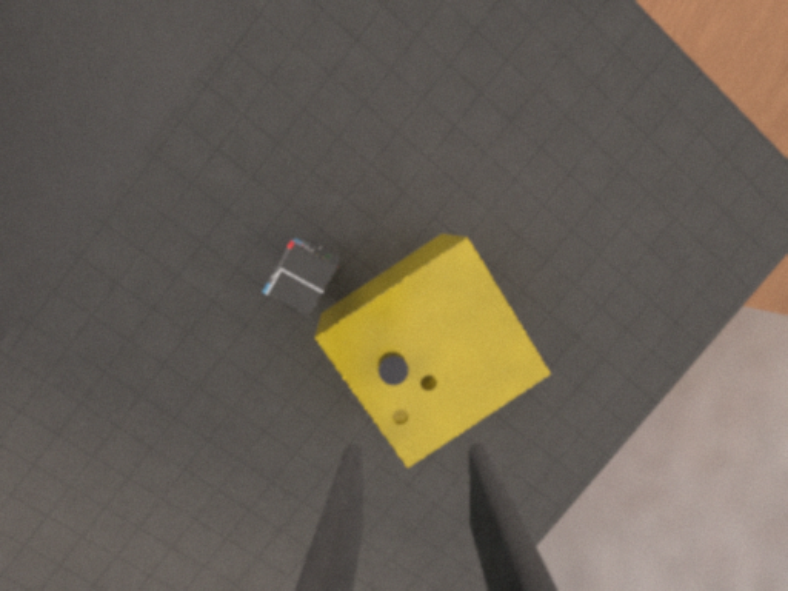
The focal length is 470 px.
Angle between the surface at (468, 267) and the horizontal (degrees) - 0°
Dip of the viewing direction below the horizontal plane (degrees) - 79°
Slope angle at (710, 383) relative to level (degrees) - 90°
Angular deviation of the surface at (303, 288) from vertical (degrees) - 90°
